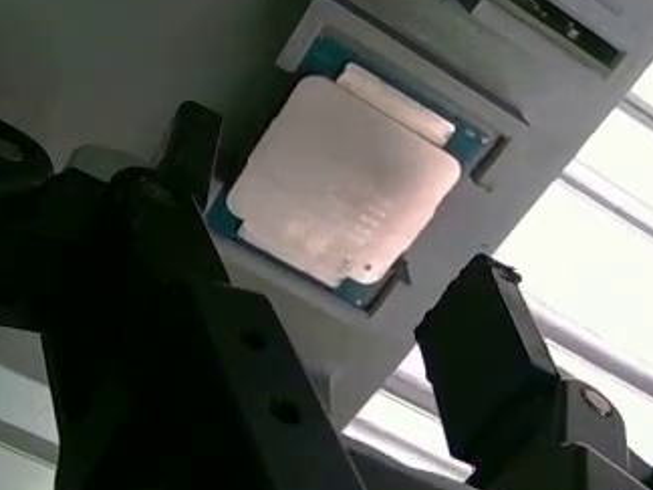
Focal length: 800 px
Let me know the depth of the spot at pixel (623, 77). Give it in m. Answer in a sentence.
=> In this image, the depth of the spot at pixel (623, 77) is roughly 0.186 m.
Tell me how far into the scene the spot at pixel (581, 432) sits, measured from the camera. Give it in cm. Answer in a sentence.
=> From where the picture was taken, the spot at pixel (581, 432) is about 11.2 cm away.
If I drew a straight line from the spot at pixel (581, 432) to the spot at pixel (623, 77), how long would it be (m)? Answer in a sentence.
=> distance from the spot at pixel (581, 432) to the spot at pixel (623, 77) is roughly 0.103 m
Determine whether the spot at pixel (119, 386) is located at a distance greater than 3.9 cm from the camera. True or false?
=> true
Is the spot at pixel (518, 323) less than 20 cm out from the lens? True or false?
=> true
